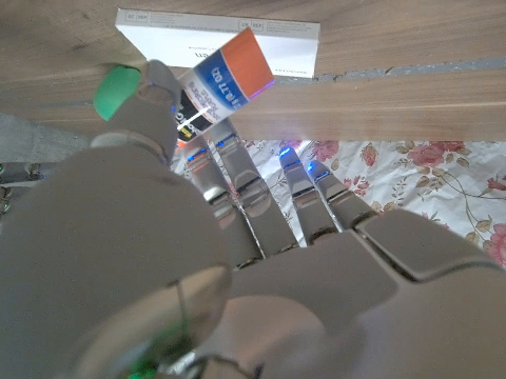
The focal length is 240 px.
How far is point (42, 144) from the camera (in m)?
0.727
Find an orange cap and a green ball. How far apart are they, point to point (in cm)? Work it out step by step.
Orange cap: at (240, 52), depth ≈ 10.5 cm
Green ball: at (117, 87), depth ≈ 30.0 cm
Gap in the image plane ≈ 20.0 cm
Depth gap = 30.0 - 10.5 = 19.5 cm
Straight-line distance = √(gap in the image plane² + depth gap²) = √(20.0² + 19.5²) = 27.9 cm
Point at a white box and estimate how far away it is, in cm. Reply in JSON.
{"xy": [175, 38], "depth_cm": 22.4}
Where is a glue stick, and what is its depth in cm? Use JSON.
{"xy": [229, 78], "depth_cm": 10.8}
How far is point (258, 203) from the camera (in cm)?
11.8
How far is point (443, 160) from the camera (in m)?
0.452
